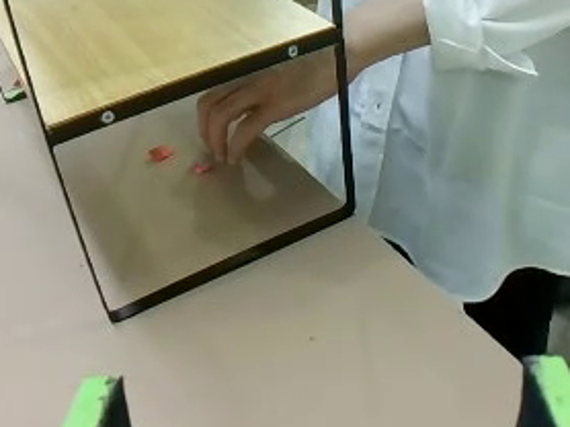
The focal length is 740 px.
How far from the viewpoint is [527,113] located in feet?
1.81

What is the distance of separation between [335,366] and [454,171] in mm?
226

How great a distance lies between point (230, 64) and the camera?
0.46 meters

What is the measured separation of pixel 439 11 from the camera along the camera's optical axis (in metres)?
0.47

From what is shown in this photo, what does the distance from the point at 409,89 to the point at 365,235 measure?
0.14 m

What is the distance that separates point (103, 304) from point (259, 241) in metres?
0.13

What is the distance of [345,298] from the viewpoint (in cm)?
50.9

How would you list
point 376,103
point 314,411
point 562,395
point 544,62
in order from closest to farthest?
point 562,395, point 314,411, point 544,62, point 376,103

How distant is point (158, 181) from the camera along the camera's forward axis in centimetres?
64.5

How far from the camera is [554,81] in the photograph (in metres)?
0.53

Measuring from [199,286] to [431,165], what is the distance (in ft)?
0.75

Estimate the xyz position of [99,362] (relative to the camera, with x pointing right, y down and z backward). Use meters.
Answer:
(-0.126, 0.102, -0.485)

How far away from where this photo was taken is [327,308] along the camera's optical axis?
0.50 m

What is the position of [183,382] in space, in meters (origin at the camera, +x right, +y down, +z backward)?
(-0.065, 0.109, -0.466)

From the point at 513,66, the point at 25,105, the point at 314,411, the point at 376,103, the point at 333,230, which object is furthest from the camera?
the point at 25,105

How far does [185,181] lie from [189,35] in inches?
6.96

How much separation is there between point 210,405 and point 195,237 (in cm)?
16.6

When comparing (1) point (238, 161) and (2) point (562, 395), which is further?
(1) point (238, 161)

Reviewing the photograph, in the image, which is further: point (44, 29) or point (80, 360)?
point (44, 29)

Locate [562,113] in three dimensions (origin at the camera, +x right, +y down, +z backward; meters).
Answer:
(0.214, -0.075, -0.538)

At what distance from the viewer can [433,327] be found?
0.48 m

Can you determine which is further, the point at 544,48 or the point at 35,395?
the point at 544,48

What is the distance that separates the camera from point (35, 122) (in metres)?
0.75
